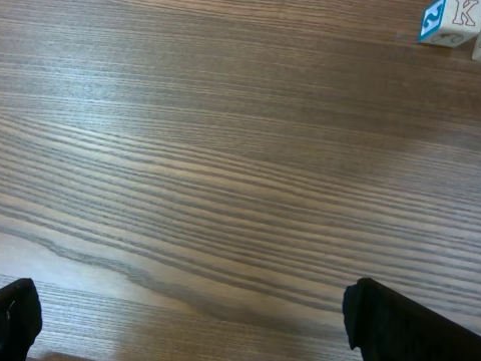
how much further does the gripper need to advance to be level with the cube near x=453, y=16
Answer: 21.0 centimetres
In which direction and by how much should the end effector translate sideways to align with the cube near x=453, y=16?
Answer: right by 19.9 centimetres
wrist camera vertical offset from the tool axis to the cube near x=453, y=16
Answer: up by 7.7 centimetres
